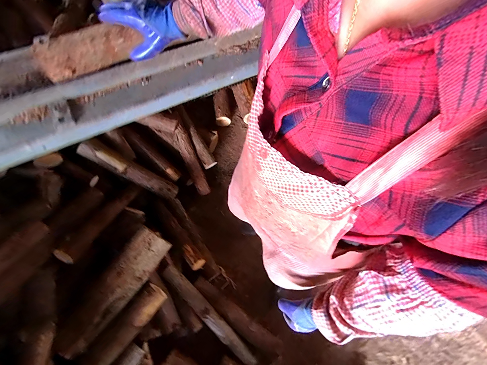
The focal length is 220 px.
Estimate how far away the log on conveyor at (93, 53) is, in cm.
51.2
